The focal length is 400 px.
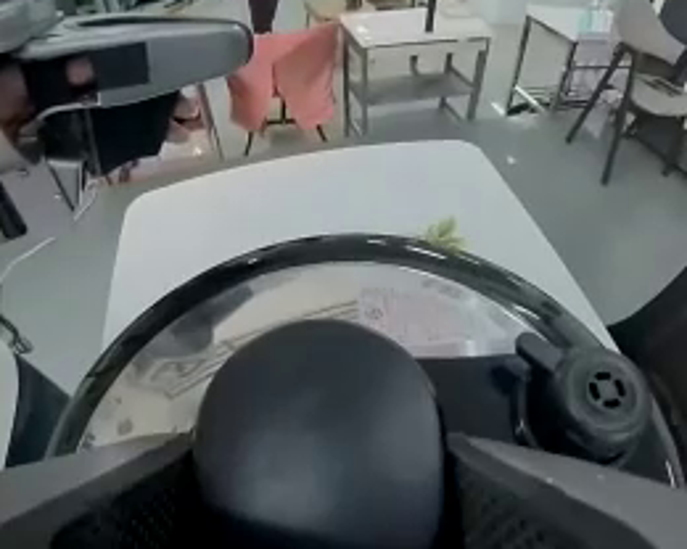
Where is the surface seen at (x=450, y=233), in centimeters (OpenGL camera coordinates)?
(11.7, 4.4, -42.9)

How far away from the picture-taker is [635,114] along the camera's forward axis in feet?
6.49

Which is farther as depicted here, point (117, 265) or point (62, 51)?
point (117, 265)

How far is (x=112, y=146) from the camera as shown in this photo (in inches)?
7.45

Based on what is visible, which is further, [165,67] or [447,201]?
[447,201]

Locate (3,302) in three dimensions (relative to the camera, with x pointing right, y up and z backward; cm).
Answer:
(-143.5, -14.4, -138.5)

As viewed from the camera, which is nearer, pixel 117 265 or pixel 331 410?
pixel 331 410

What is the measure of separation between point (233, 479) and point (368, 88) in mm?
2263

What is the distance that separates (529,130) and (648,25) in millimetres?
836

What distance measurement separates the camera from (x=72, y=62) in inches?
5.13

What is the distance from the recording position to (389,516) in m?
0.08

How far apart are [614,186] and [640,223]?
25.3 cm

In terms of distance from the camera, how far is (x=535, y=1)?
151.39 inches

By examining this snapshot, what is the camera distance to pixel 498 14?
3816mm

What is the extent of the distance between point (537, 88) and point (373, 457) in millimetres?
3253

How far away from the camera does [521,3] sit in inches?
150.08

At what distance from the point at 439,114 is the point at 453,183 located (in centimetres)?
185.2

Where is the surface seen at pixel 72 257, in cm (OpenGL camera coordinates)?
(-117.3, 5.8, -152.8)

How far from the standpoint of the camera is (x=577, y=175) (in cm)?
182.4

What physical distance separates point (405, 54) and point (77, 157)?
76.17 inches

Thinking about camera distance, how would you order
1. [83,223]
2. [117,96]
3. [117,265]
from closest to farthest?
[117,96] → [117,265] → [83,223]

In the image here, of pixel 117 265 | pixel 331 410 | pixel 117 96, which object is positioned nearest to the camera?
pixel 331 410

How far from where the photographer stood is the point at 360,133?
2.13m
